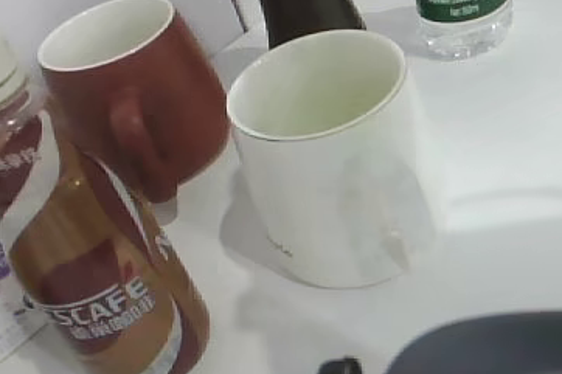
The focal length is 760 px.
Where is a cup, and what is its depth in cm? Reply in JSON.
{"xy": [134, 83], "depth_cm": 40.6}
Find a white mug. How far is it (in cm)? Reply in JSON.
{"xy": [340, 165], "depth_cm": 30.5}
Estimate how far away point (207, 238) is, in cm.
40.1
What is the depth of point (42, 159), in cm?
26.5
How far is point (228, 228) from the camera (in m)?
0.404
